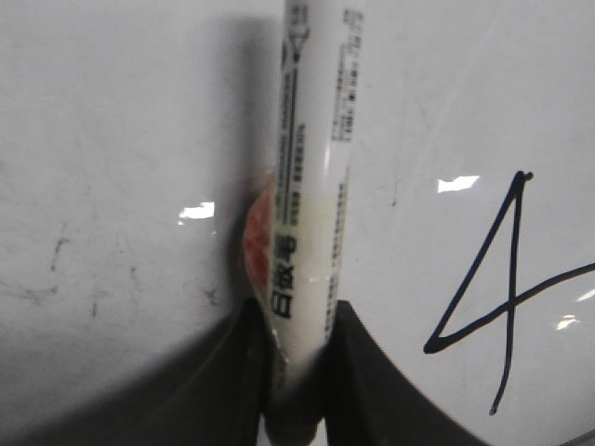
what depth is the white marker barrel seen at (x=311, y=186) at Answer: 10.1 cm
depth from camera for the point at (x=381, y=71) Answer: 12.4 cm
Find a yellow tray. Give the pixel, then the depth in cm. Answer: I can't tell, because I don't see any yellow tray.
